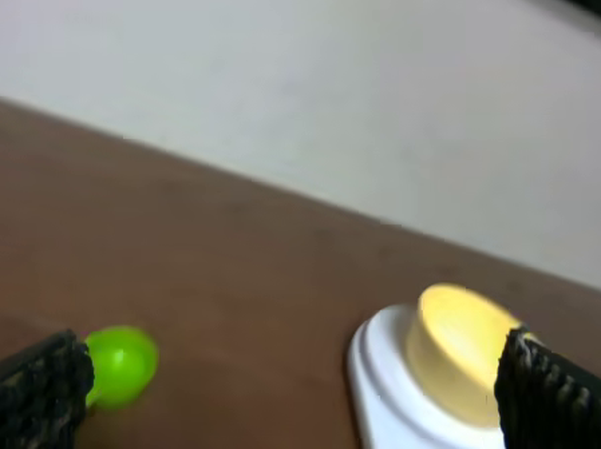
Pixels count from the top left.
The forward offset of the green scoop at pixel (121,364) from the gripper's fingertips along the gripper's pointing direction is 0.14 metres.
Taken left-right from the claw, the white scale at pixel (380,382) is located 0.06 metres right.
The white scale at pixel (380,382) lies ahead of the gripper tips, along the gripper axis, by 0.17 metres.
The green scoop at pixel (121,364) is positioned to the gripper's left.
